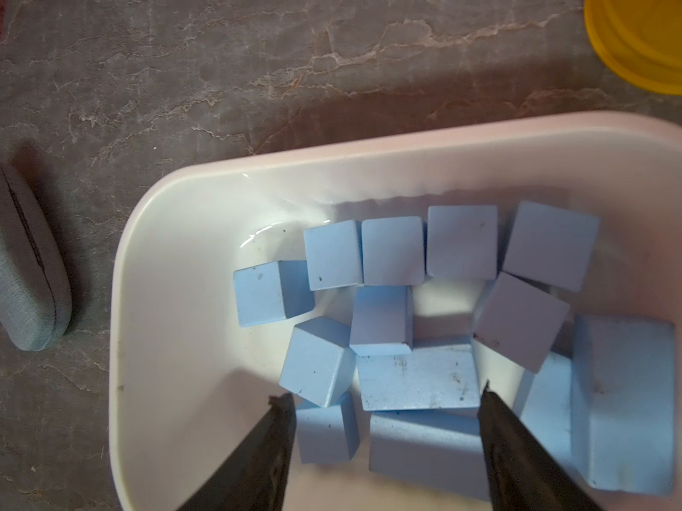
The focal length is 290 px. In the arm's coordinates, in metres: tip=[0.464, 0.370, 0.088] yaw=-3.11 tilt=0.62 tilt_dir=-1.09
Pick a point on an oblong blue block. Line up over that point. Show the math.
Oblong blue block: pixel (418, 377)
Going straight down, the gripper lands at: (415, 367)
Error right in the picture ≈ 0.001 m
Error up in the picture ≈ -0.004 m
Picture right, in the arm's axes = (cos(yaw), sin(yaw)) = (cos(-3.11), sin(-3.11)) = (-1.000, -0.032)
Picture up, in the arm's axes = (-sin(yaw), cos(yaw)) = (0.032, -1.000)
Move = error right * picture right + error up * picture up = 0.001 * (-1.000, -0.032) + (-0.004) * (0.032, -1.000) = (-0.001, 0.004) m
New position = tip + move = (0.464, 0.370) + (-0.001, 0.004) = (0.463, 0.374) m
Length of the move = sqrt((-0.001)^2 + 0.004^2) = 0.004 m
Lined up before the move (within 0.02 m)? 0.004 < 0.02, so yes
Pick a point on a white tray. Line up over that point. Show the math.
White tray: pixel (379, 155)
Going straight down, the gripper lands at: (415, 367)
Error right in the picture ≈ -0.003 m
Error up in the picture ≈ 0.083 m
Picture right, in the arm's axes = (cos(yaw), sin(yaw)) = (cos(-3.11), sin(-3.11)) = (-1.000, -0.032)
Picture up, in the arm's axes = (-sin(yaw), cos(yaw)) = (0.032, -1.000)
Move = error right * picture right + error up * picture up = -0.003 * (-1.000, -0.032) + 0.083 * (0.032, -1.000) = (0.006, -0.083) m
New position = tip + move = (0.464, 0.370) + (0.006, -0.083) = (0.470, 0.287) m
Length of the move = sqrt(0.006^2 + (-0.083)^2) = 0.083 m
Lined up before the move (within 0.02 m)? 0.083 >= 0.02, so no
